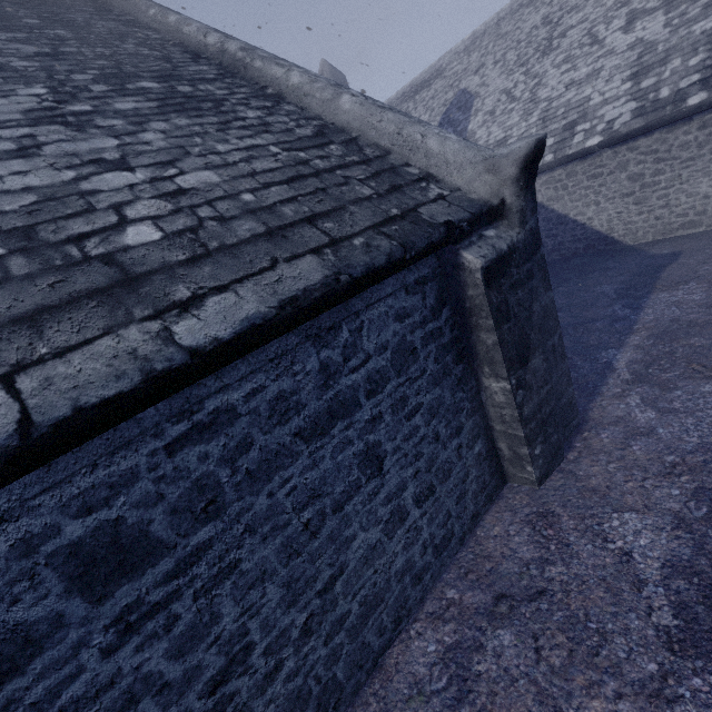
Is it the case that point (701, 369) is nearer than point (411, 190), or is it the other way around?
point (411, 190)

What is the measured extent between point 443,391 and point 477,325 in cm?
69

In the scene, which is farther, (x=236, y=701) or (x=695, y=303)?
(x=695, y=303)

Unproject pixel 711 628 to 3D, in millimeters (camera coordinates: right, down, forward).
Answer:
(2317, 1773, 2320)

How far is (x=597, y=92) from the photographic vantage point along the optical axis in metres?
9.96

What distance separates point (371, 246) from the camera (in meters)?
2.64

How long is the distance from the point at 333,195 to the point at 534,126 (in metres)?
11.7

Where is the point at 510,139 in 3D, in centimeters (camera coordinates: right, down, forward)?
(516, -725, 1193)

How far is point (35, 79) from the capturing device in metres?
3.55

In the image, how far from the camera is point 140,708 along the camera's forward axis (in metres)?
1.83

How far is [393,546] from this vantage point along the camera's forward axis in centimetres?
294

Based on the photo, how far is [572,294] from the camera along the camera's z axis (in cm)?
840

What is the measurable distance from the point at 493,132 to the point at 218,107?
12.0 meters

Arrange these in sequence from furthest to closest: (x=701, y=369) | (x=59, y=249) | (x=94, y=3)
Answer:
(x=94, y=3), (x=701, y=369), (x=59, y=249)

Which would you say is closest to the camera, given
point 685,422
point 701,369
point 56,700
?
point 56,700

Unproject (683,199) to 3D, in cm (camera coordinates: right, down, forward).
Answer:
(824, -393, 895)

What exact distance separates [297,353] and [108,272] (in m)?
1.19

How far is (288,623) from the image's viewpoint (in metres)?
2.35

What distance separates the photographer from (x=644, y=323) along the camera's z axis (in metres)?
6.03

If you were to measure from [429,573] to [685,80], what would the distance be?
1207 cm

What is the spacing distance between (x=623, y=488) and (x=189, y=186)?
4.73 meters

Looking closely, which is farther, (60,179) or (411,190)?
(411,190)

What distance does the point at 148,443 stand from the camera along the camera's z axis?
1.84 m
